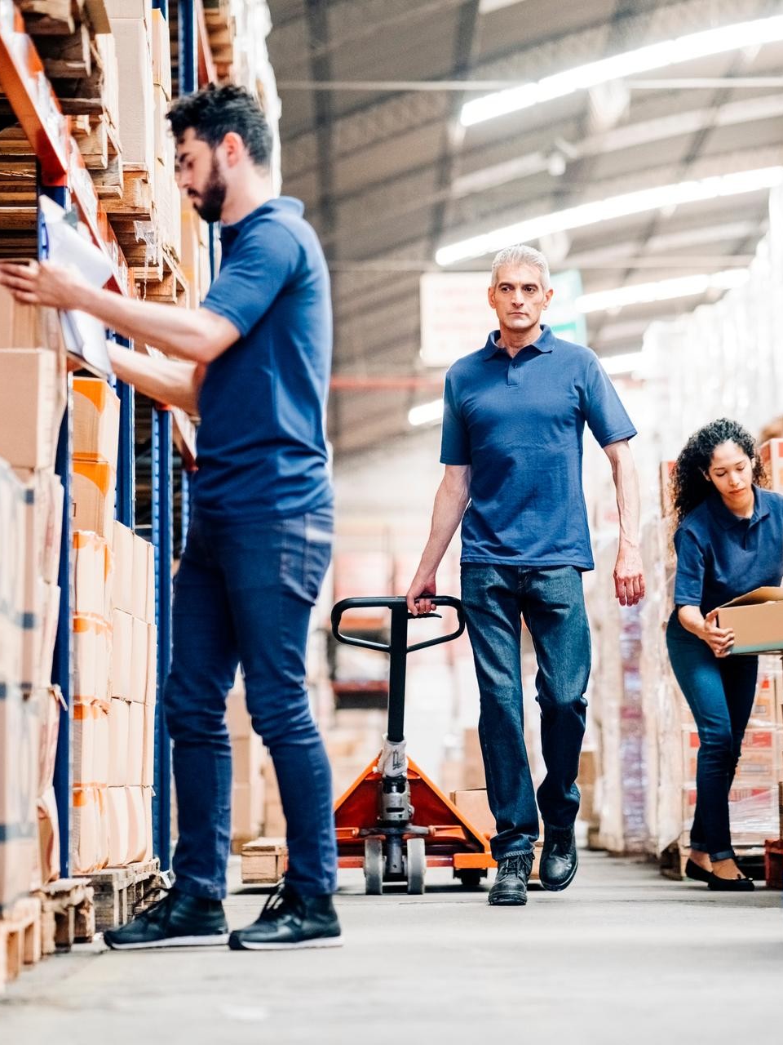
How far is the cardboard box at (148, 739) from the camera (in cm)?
703.1
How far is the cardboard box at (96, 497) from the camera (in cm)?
614.8
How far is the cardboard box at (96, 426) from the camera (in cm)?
613.7
